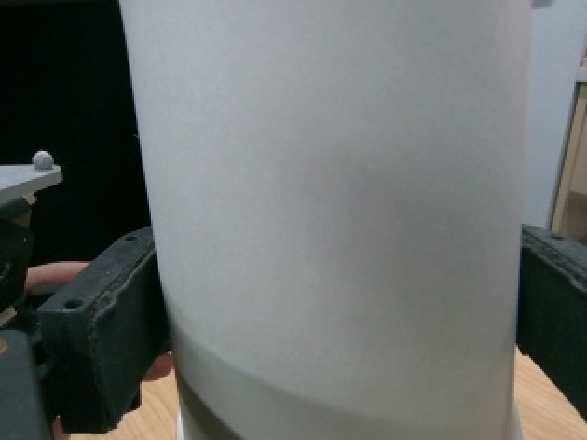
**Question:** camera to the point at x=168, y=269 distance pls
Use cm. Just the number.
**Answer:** 7.2

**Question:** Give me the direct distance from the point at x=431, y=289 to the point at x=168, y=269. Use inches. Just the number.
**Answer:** 1.7

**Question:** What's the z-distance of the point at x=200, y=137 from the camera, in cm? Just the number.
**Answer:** 5.7

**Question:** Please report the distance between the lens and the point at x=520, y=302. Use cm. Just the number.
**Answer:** 8.4

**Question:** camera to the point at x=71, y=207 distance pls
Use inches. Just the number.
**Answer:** 47.5

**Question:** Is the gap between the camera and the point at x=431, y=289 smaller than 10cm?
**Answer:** yes

